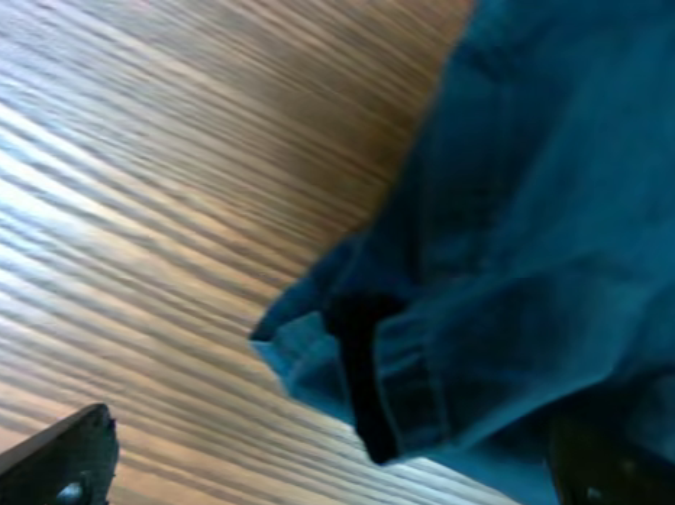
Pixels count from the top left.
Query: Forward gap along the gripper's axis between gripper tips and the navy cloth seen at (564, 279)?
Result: 6.5 centimetres more.
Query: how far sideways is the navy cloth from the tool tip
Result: My estimate is 7.6 centimetres to the right.
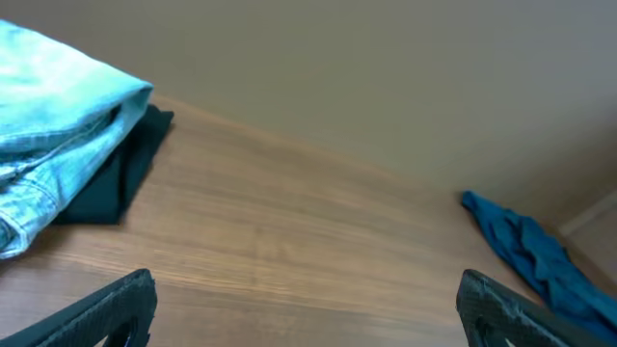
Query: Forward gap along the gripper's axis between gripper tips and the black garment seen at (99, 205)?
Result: 18.3 centimetres more.
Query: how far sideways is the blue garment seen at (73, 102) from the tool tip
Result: My estimate is 24.7 centimetres to the left.
